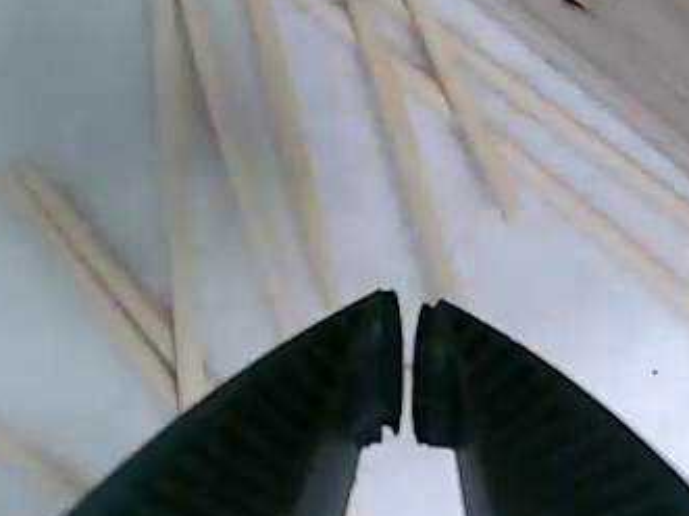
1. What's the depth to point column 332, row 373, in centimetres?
Roughly 12.3 centimetres.
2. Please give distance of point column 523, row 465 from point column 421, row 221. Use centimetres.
Straight line: 12.1 centimetres.
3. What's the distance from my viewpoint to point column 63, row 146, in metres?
It's roughly 0.231 metres from the lens.
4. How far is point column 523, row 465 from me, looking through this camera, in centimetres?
Around 10.4 centimetres.
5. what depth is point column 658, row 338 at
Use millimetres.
The depth is 214 millimetres.
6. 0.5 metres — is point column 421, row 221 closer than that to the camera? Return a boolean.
true
